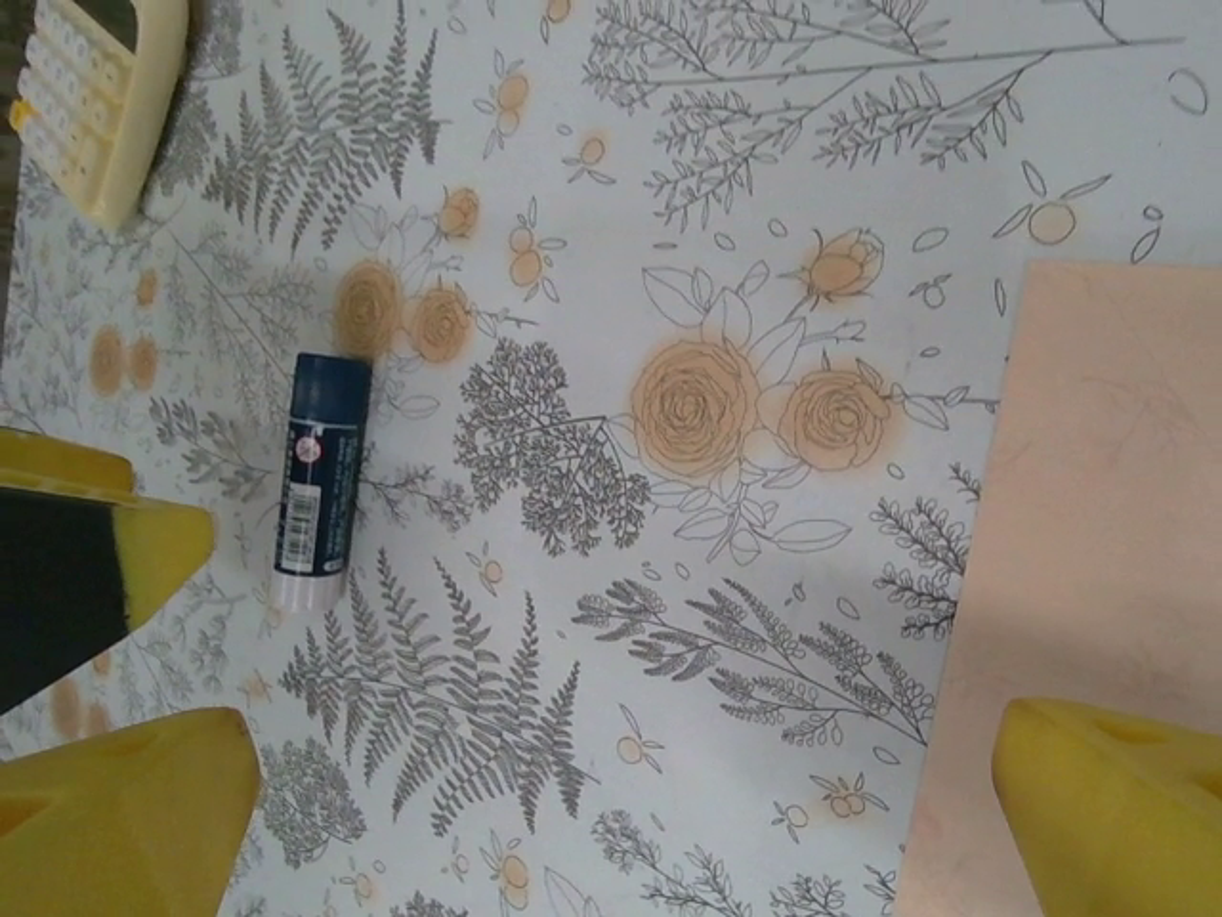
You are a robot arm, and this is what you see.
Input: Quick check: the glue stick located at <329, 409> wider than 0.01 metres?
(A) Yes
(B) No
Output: A
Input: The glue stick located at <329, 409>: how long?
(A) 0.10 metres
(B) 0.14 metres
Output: A
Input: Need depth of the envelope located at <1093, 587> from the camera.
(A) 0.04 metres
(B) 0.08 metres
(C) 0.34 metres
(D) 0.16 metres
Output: D
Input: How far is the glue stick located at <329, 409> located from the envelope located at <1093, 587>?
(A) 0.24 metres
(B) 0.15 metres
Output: A
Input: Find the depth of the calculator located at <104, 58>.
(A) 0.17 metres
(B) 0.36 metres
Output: B
